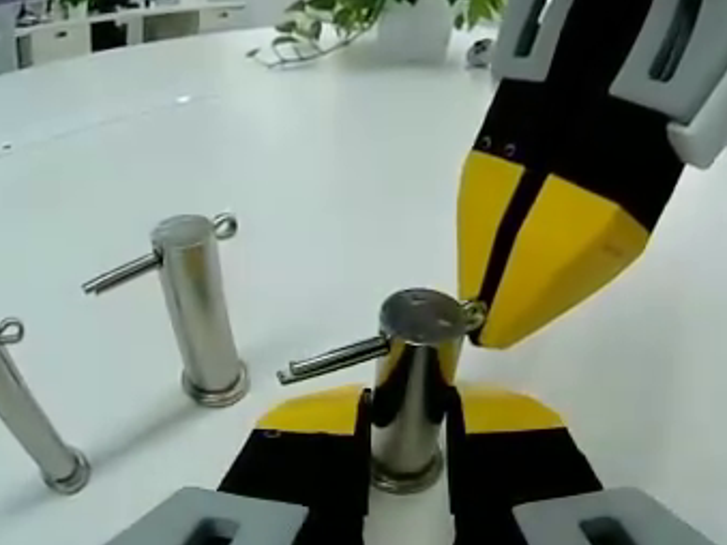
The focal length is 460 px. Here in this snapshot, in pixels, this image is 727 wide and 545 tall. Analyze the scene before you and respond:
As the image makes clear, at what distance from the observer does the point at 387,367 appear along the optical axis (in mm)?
105

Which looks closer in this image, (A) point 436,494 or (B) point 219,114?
(A) point 436,494

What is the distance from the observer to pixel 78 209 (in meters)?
0.25

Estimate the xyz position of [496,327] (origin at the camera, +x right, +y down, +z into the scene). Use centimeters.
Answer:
(3.1, 1.4, 10.3)

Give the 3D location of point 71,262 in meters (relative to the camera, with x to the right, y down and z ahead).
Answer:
(-0.156, 0.002, 0.207)

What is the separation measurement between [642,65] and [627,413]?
13.0 centimetres

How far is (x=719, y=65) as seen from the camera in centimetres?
6.1

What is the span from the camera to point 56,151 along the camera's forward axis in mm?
328

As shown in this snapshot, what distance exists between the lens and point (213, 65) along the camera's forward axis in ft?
2.13

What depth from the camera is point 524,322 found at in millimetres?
100

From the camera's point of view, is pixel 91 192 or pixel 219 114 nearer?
pixel 91 192

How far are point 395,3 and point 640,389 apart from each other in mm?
690

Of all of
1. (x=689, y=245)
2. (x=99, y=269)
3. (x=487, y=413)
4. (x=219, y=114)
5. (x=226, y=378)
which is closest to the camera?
(x=487, y=413)

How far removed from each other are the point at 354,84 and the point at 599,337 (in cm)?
48.9

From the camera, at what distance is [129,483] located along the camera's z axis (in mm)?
119

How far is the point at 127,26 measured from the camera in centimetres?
308.1

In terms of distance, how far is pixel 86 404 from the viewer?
0.460 feet

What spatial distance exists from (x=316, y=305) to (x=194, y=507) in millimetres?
139

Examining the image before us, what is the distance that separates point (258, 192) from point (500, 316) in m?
0.22

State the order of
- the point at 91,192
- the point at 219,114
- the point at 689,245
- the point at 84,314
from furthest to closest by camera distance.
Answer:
the point at 219,114, the point at 91,192, the point at 689,245, the point at 84,314

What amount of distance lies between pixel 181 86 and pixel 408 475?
0.56 meters

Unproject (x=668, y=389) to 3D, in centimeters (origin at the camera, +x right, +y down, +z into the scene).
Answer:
(12.4, 5.5, 15.5)

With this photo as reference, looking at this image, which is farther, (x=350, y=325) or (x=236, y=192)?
(x=236, y=192)
